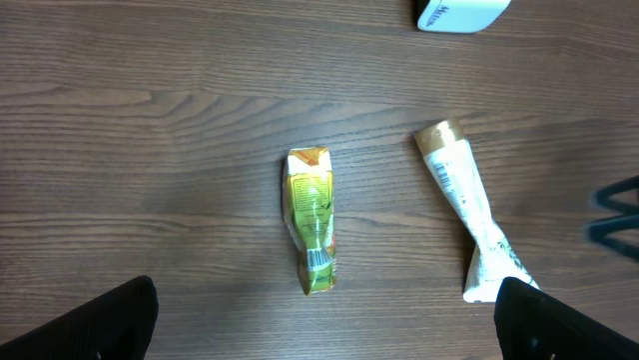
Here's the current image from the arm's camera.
Q: Find the left/right offset of the tube at (442, 143) relative to the tips of the gripper. I need it in centimetres. Number only. Positive means right.
A: 11.9
Q: What is the projected distance from the fingertips to the tube at (442, 143) along the approach direction, in centimetres? Number only.
A: 23.6
